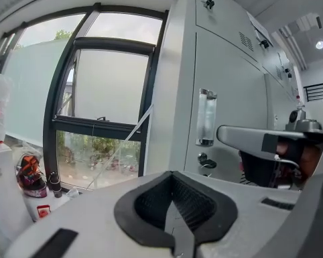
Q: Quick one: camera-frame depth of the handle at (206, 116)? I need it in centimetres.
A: About 17.5 centimetres from the camera.
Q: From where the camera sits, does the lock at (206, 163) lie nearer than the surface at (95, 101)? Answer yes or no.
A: yes
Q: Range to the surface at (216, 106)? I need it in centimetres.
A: That's 17.8 centimetres.
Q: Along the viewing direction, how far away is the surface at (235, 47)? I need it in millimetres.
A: It's about 191 millimetres away.
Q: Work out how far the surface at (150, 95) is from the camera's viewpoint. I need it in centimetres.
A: The camera is 84.5 centimetres from the surface at (150, 95).
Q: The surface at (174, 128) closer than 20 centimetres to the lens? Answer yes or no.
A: yes
